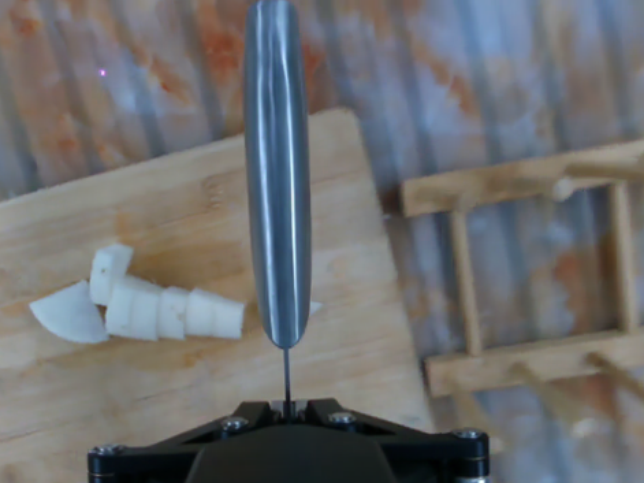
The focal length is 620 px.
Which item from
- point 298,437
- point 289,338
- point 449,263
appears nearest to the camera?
point 298,437

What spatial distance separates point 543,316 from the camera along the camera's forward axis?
1.315 ft

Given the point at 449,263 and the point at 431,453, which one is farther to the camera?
the point at 449,263

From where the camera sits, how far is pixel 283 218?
0.548ft

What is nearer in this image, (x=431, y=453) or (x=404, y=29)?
(x=431, y=453)

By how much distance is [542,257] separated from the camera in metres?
0.40

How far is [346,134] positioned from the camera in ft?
1.21

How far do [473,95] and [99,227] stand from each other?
9.53 inches

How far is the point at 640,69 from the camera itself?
38.4 cm

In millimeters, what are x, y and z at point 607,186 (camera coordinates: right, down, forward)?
(176, -34, 391)

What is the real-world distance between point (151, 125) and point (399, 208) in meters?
0.16

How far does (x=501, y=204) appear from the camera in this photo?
0.39 metres

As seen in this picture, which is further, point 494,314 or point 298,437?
point 494,314

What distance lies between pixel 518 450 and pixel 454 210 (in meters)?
0.16

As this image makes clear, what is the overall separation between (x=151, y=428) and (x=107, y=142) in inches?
7.13

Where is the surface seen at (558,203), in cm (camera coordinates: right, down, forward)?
(14.7, -2.4, 39.3)

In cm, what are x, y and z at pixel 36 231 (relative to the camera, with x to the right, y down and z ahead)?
(-17.4, -0.6, 37.1)

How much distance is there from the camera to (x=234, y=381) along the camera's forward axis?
15.02 inches

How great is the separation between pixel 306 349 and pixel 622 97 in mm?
246

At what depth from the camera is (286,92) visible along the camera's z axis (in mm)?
162

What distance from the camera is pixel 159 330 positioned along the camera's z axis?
1.171 ft

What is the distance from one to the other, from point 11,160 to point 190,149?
11.7 cm

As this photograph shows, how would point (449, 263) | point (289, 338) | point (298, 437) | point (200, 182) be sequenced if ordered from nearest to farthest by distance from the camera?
point (298, 437) < point (289, 338) < point (200, 182) < point (449, 263)
